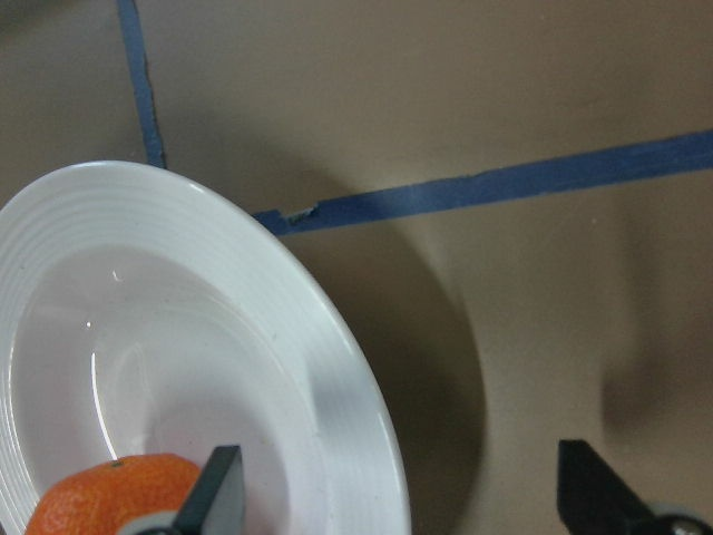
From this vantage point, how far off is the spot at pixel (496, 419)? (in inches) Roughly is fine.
7 in.
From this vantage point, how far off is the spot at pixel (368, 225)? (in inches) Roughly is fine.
7 in.
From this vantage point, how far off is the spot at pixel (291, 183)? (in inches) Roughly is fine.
7 in.
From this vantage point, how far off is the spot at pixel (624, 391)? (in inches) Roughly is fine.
6 in.
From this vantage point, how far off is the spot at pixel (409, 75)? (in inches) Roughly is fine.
6 in.
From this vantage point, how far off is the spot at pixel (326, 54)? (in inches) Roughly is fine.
7 in.
